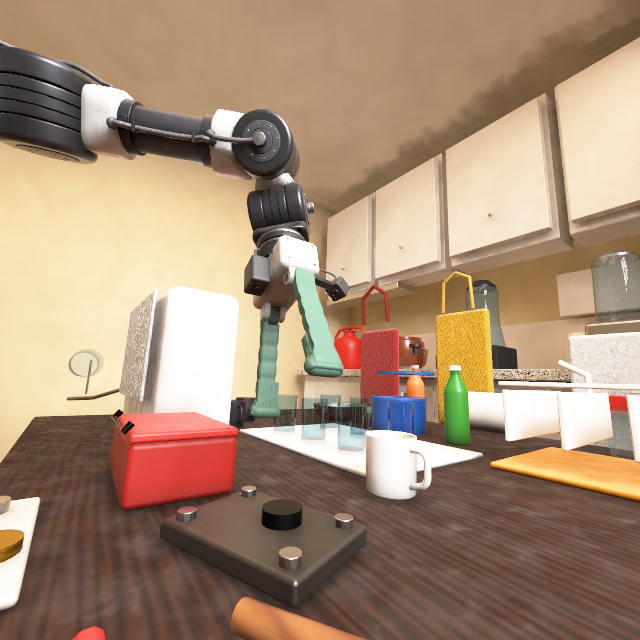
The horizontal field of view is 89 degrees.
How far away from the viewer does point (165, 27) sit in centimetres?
179.6

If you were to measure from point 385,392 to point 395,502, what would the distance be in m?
1.442

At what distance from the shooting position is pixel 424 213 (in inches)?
93.38

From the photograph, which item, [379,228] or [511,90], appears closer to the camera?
[511,90]

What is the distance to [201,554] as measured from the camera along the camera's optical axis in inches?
13.07

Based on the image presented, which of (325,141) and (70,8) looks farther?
(325,141)

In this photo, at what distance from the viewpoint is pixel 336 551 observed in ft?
1.064

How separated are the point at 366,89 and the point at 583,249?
1.727 meters

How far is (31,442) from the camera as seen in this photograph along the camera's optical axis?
0.838m

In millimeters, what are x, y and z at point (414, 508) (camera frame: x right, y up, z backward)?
(144, -287, -495)

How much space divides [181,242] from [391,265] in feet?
5.595

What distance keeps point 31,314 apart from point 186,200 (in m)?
1.366

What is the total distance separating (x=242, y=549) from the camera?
0.317 meters

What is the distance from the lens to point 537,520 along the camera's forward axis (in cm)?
46.7

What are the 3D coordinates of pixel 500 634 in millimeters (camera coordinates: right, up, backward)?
(139, -243, -250)

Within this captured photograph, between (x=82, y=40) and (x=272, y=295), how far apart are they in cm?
255.6

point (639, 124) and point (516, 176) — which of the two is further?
point (516, 176)

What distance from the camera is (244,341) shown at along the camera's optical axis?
2.872 m

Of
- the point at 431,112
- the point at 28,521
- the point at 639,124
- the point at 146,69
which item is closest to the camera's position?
the point at 28,521

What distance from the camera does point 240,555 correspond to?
308mm

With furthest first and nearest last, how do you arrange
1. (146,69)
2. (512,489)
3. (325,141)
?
(325,141) > (146,69) > (512,489)

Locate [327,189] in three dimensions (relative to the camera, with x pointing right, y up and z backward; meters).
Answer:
(0.076, 1.315, -3.270)

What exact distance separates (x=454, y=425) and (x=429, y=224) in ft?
5.520
